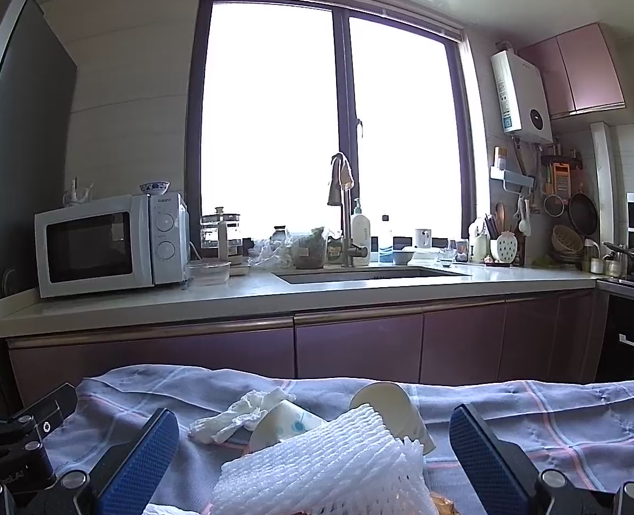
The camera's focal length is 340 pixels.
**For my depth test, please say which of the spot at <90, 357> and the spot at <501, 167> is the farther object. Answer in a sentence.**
The spot at <501, 167> is more distant.

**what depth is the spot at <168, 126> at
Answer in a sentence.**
The spot at <168, 126> sits about 1.12 meters away.

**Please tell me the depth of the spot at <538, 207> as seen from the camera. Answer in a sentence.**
The depth is 1.61 meters.

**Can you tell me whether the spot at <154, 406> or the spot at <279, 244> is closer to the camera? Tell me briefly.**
Should be the spot at <154, 406>.

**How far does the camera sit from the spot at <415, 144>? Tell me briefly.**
Around 1.59 meters.

